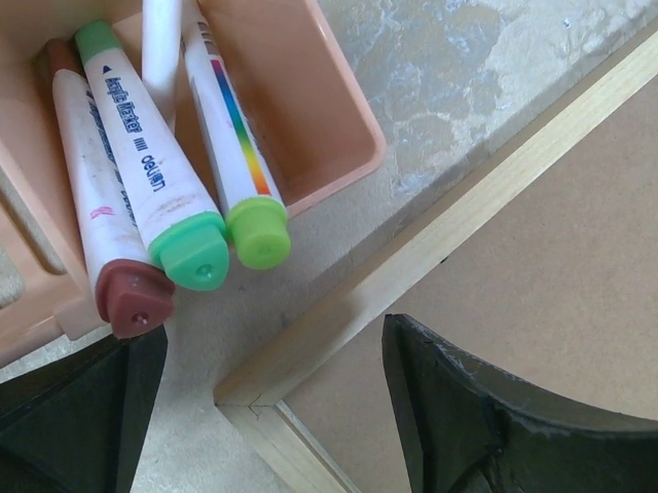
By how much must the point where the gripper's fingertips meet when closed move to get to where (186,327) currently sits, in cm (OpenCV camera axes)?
(-3.6, 0.4, 1.7)

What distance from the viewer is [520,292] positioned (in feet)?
0.670

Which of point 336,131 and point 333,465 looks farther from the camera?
point 333,465

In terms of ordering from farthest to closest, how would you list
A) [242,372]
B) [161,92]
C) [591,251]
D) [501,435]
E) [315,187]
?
[591,251] → [242,372] → [161,92] → [315,187] → [501,435]

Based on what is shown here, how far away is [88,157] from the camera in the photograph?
3.43 inches

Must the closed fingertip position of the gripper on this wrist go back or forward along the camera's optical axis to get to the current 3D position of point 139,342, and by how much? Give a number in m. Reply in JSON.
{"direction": "back", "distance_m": 0.026}

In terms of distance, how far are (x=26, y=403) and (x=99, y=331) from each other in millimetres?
85

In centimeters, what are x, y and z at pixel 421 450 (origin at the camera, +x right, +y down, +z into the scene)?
(2.4, 5.4, 11.8)

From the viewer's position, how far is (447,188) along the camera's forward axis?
192 millimetres

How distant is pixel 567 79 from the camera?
8.03 inches

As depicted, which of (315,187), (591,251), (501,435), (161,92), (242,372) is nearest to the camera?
(501,435)

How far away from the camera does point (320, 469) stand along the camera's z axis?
17.6cm

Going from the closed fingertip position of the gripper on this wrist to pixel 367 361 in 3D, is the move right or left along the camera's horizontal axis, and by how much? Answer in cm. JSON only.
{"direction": "right", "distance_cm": 3.4}

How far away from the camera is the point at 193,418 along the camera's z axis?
16.6 cm

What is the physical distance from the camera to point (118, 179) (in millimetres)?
87

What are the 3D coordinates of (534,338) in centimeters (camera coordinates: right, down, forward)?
(9.3, 4.2, 20.8)

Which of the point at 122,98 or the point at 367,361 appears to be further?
the point at 367,361

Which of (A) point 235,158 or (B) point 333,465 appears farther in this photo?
(B) point 333,465

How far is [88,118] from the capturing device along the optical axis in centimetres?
10.2

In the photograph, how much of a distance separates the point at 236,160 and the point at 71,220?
0.112 feet

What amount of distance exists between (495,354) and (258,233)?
16.7cm

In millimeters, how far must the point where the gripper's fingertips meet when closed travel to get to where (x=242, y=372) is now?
34

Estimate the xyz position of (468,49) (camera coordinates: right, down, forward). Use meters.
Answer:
(0.058, -0.083, 0.190)

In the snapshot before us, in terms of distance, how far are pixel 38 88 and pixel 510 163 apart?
0.173 metres

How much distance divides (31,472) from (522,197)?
197 mm

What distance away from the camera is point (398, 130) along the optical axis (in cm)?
18.3

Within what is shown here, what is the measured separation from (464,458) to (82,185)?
91mm
